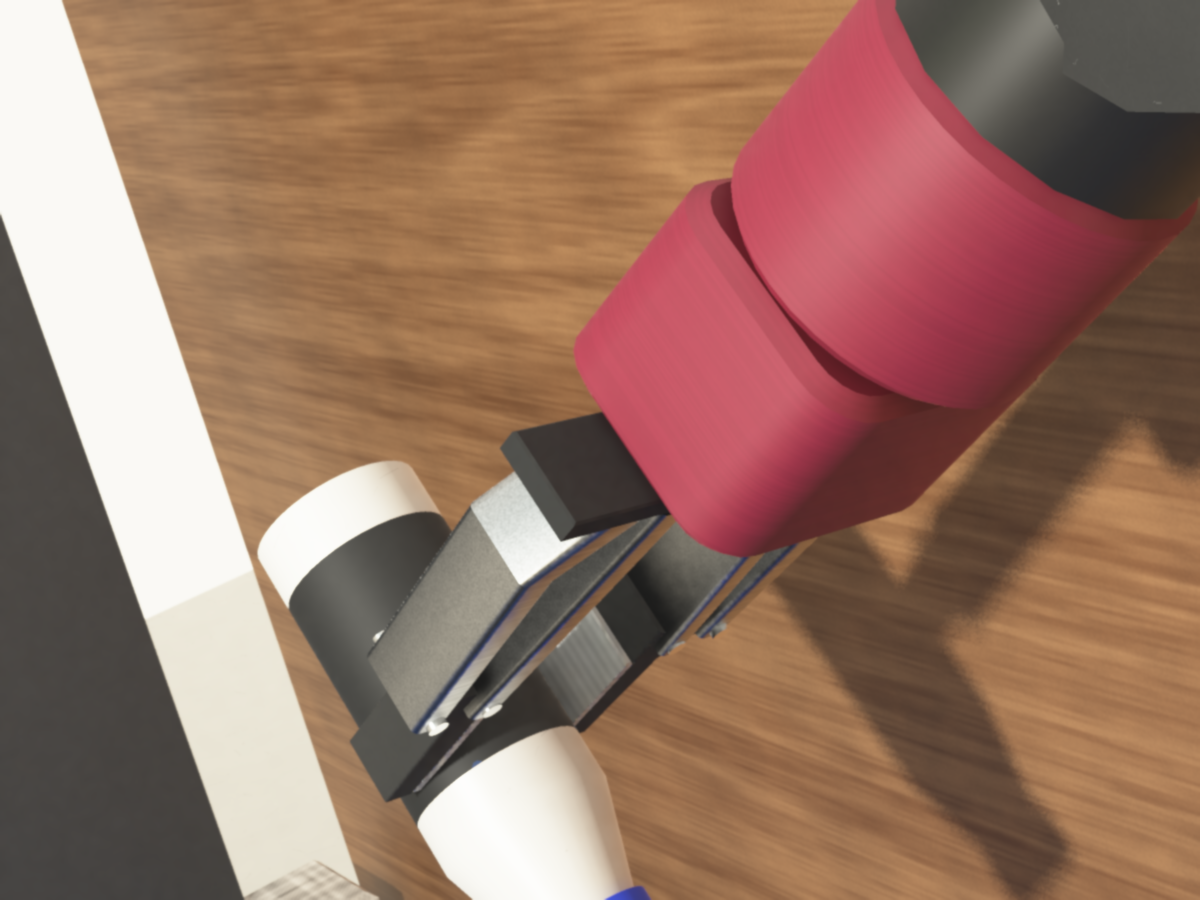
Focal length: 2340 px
[request] If you measured straight from pixel 537,622 to pixel 1011,234 with a ruler, what would you get?
[reply] Pixel 1011,234 lies at a distance from pixel 537,622 of about 0.137 m.
[request] Are the camera and pixel 1147,897 separated by more than 0.3 m? True or false?
[reply] true
[request] Can you tell how far pixel 1159,258 is from the camera?
[reply] By my estimate, pixel 1159,258 is 0.533 m from the camera.
[request] depth of pixel 782,560
[reply] The distance between the lens and pixel 782,560 is 0.519 m.
